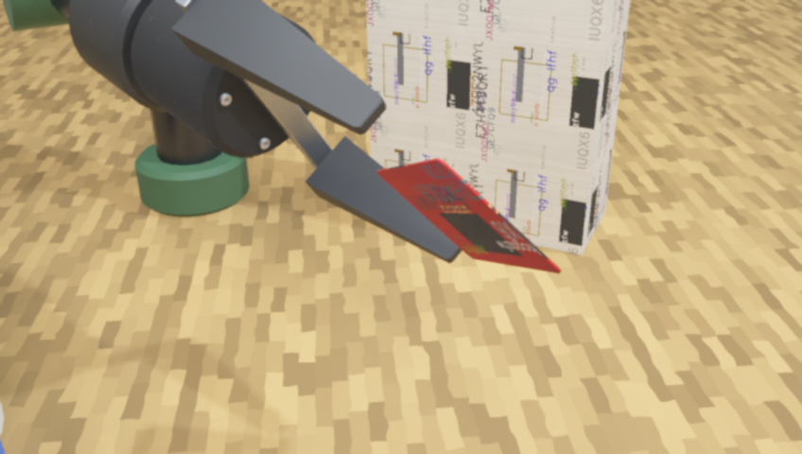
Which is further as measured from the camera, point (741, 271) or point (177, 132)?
point (177, 132)

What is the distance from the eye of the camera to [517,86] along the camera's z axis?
1.734 ft

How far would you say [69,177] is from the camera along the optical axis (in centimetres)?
68.0

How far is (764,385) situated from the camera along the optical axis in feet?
1.45

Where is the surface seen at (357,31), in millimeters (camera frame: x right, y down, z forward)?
(-53, -242, 1053)

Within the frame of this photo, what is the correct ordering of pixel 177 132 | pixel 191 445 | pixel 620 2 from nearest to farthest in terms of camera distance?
pixel 191 445 → pixel 620 2 → pixel 177 132

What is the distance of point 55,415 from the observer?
1.399ft

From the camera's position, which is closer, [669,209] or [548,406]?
[548,406]

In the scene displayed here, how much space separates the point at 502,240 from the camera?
0.28m

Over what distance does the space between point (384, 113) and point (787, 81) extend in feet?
1.66

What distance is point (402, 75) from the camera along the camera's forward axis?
56.0 cm

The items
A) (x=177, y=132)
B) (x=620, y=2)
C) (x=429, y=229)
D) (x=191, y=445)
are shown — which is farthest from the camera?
(x=177, y=132)

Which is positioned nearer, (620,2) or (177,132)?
(620,2)

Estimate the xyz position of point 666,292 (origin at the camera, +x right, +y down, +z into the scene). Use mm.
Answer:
(163, 40, 521)

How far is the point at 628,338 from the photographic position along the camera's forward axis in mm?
480

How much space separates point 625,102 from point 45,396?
0.59 m

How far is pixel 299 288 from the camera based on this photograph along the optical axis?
1.736 feet

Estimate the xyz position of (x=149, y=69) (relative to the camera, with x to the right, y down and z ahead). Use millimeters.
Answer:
(-107, -67, 361)

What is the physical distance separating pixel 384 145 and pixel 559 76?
0.447ft

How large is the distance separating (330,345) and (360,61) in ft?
1.75

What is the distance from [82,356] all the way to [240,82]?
8.34 inches

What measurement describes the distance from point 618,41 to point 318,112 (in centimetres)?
31.6

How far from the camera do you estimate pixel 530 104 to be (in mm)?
530
